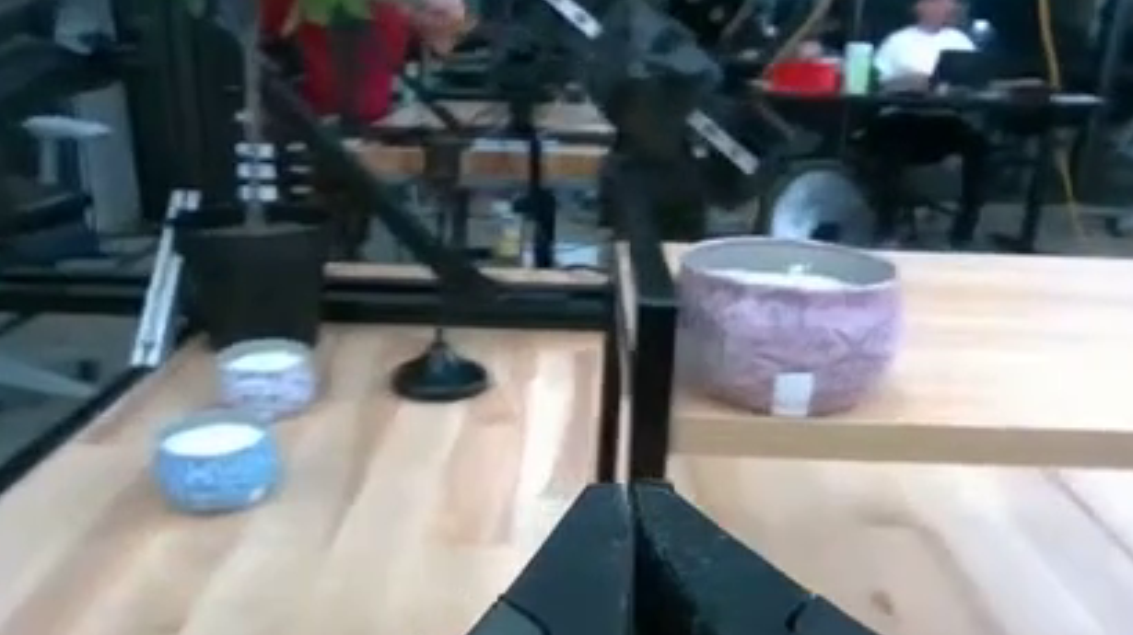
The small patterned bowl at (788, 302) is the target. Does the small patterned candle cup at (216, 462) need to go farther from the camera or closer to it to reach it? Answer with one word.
Closer.
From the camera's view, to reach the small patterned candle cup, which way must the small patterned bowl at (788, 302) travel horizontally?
Left.
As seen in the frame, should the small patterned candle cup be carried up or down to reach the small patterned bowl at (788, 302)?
Up.
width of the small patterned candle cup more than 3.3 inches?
No.
